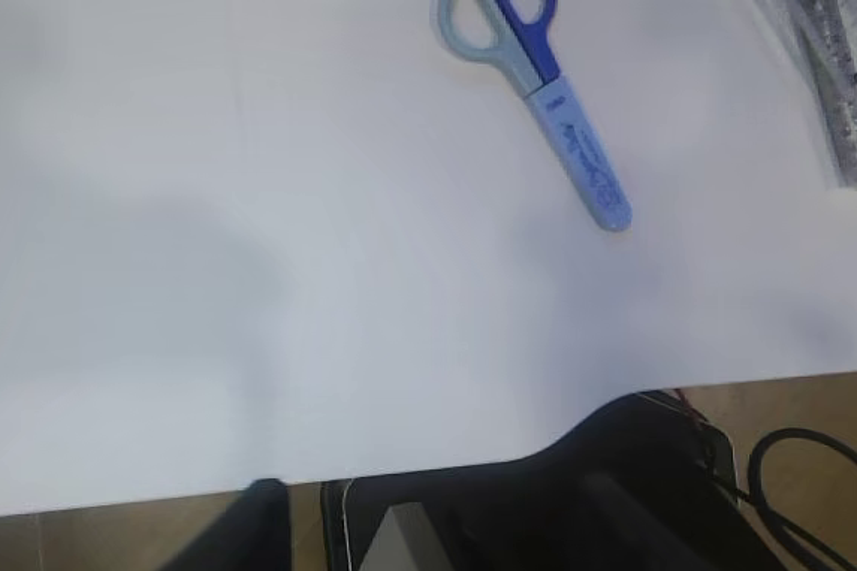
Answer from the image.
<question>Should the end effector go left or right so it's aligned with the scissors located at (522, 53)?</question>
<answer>Right.</answer>
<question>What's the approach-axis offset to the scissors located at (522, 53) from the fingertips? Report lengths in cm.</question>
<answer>22.4 cm.</answer>
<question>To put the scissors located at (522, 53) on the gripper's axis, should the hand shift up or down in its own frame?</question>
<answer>Up.</answer>
